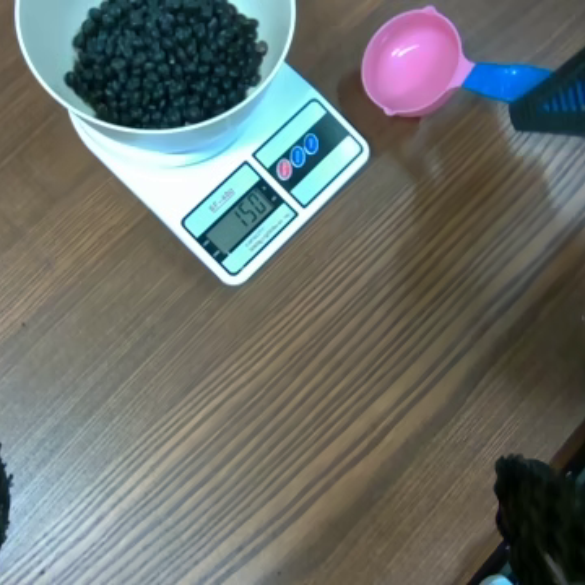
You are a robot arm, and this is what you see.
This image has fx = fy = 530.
gripper lateral delta to the scoop: Right: 11 cm
lateral correction for the scale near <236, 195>: Left
Euclidean distance to the blue handle from fingertips: 36 cm
fingertips → the bowl near <56, 30>: 35 cm
TCP vertical move in camera frame for the scoop: Up
axial distance tip to the scale: 30 cm
